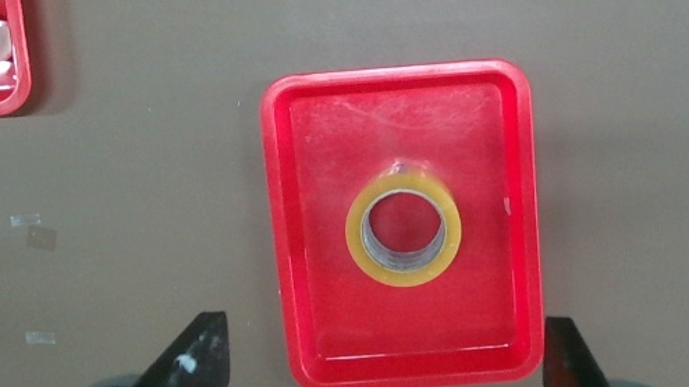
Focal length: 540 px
Input: At what distance from the camera does the red tray at <468, 326> appear? (Unit: centimeters)
Output: 58.3 centimetres
Input: What's the approach distance from the fingertips to the tape at <393, 269>? (Unit: centimeters)
Output: 35.0 centimetres
Input: Would a move to the left bring the gripper in line with the red tray at <468, 326>? Answer yes or no.
Output: no
